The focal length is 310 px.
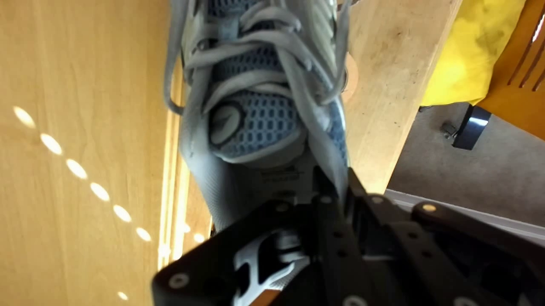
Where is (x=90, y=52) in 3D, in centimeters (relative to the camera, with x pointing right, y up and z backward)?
(-13.6, 7.5, -23.1)

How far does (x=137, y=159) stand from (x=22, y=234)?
0.536 feet

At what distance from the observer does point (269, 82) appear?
0.125 m

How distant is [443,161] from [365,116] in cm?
98.8

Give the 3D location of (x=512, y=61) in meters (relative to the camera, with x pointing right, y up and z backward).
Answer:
(0.606, 0.238, -0.797)

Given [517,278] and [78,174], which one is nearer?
[517,278]

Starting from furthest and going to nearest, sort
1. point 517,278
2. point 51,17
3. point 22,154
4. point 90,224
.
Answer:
point 90,224 → point 22,154 → point 51,17 → point 517,278

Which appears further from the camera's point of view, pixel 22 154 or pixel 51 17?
pixel 22 154

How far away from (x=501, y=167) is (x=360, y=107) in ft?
3.726

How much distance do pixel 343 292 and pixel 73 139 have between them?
0.269m

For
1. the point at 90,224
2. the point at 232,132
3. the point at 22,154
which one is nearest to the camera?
the point at 232,132

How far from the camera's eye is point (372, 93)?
24.76 inches

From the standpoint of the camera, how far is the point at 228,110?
12.9cm

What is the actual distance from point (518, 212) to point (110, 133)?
181.9 centimetres

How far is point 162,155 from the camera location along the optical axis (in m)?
0.259

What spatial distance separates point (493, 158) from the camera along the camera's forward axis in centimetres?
138.4

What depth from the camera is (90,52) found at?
231mm

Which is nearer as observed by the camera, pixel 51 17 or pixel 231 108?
pixel 231 108

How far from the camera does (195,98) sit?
128mm

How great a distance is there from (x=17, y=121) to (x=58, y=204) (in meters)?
0.082

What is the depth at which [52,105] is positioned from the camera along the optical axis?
9.90 inches

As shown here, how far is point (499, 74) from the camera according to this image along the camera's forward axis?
83.4cm

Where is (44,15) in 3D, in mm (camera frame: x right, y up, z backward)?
(-165, 100, -224)
